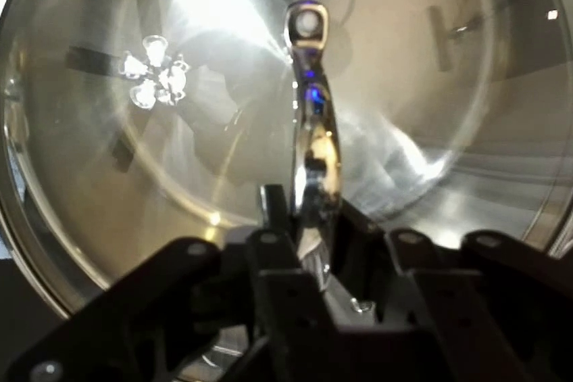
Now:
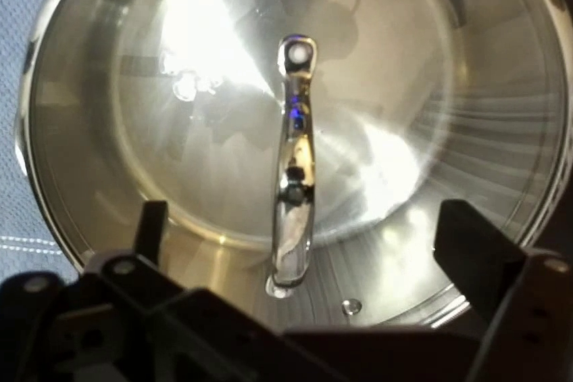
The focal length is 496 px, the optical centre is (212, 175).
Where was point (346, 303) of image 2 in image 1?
hidden
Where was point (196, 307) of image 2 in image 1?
on the gripper
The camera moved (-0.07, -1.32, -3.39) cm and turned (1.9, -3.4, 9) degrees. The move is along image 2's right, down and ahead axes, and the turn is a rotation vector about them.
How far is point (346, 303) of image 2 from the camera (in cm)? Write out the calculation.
Same point in image 1: hidden, so can't triangulate
Depth ≈ 30.9 cm
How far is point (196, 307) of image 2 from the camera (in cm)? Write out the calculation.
Same point in image 1: it moves with the camera, so can't triangulate
Depth ≈ 9.4 cm
